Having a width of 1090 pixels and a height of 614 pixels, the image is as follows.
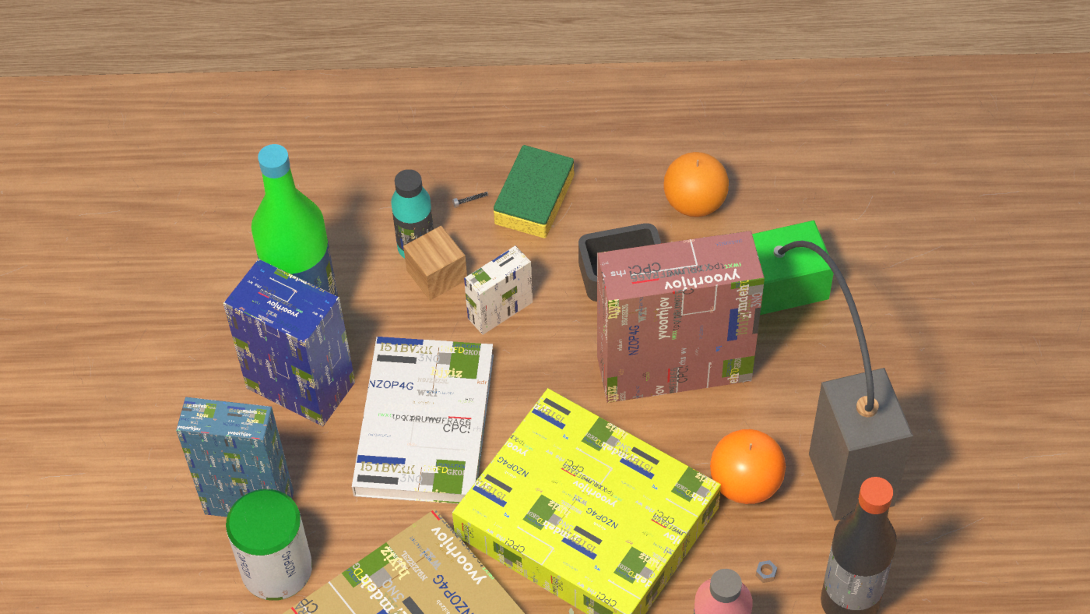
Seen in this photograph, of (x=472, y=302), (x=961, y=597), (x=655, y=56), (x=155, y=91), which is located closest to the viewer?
(x=961, y=597)

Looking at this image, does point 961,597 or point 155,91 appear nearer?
point 961,597

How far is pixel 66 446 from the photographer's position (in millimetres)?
2162

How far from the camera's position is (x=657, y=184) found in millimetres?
2345

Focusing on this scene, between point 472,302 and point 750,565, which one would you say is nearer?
point 750,565

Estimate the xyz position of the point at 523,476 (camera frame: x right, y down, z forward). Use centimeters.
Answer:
(-2.2, 17.5, 207.0)

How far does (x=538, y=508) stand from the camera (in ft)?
6.722

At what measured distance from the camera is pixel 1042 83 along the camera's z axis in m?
2.418

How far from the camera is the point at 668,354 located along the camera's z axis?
6.942 ft

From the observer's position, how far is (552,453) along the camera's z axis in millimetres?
2085

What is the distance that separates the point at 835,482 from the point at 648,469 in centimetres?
19.2

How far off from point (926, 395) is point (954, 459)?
83 millimetres

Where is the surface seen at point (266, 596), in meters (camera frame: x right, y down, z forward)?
(-0.284, 0.295, 2.044)

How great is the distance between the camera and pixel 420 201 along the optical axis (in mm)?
2212

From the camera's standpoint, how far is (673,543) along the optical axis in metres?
2.024

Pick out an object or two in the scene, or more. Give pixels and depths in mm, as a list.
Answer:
- bottle [861, 553]: 1903 mm
- can [269, 544]: 1968 mm

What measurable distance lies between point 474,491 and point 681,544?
8.64 inches

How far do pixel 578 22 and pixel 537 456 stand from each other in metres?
1.486
